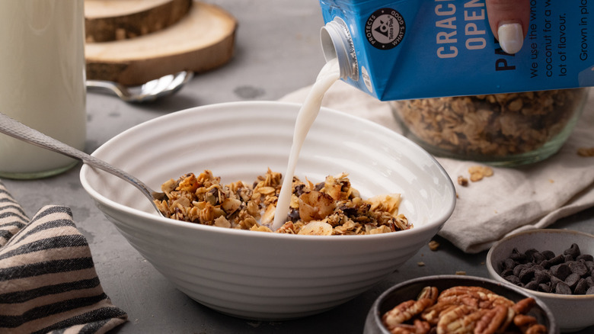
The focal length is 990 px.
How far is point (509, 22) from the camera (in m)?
0.477
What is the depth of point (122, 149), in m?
0.523
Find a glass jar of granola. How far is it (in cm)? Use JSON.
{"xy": [493, 125], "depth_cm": 59.7}
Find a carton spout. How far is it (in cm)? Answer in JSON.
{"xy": [340, 47], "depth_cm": 49.4}
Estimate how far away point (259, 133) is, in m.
0.578
